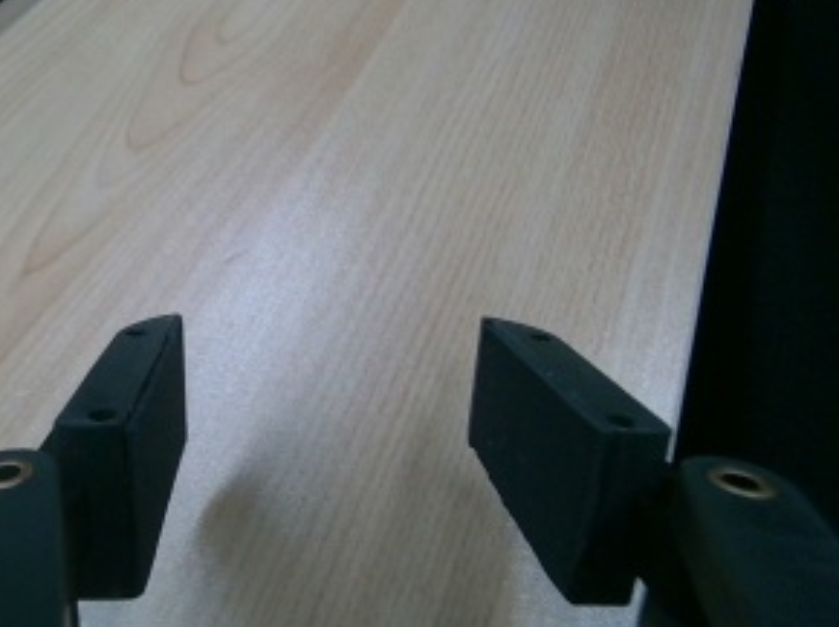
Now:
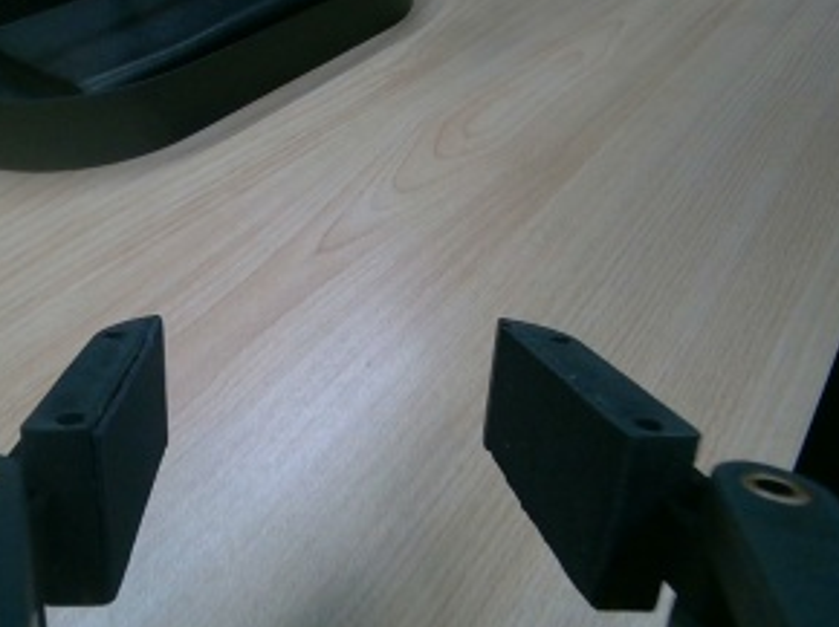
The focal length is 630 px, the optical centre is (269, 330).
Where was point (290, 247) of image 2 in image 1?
out of view
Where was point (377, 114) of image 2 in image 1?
[106, 34]
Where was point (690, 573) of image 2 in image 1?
on the gripper
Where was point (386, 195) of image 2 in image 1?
[117, 158]
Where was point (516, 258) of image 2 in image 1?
[291, 220]
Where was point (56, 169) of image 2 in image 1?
out of view
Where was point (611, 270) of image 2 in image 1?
[416, 208]
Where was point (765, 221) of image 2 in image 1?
[601, 88]
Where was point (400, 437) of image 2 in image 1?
hidden
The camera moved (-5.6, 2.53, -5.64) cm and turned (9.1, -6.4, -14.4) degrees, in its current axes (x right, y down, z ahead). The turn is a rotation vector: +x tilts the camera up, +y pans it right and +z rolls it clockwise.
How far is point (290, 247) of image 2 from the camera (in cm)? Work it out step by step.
Same point in image 1: out of view, so can't triangulate
Estimated depth: about 21.7 cm
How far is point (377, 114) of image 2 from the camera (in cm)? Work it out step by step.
Same point in image 1: (106, 34)
Lens distortion: small
Corrected for the turn = (106, 34) rotated by (-9.1, 6.4, 14.4) degrees = (246, 131)
Shift in x = 246 - 377 = -131 px
Pixels from centre = 246 - 269 = -23 px
Depth = (focal length * move right - pixels from centre * move ahead) / shift = (630 * (-5.6) - (-23) * (-5.64)) / (-131) = (-3528 - 129.72) / (-131) = -3657.72 / (-131) = 27.9 cm
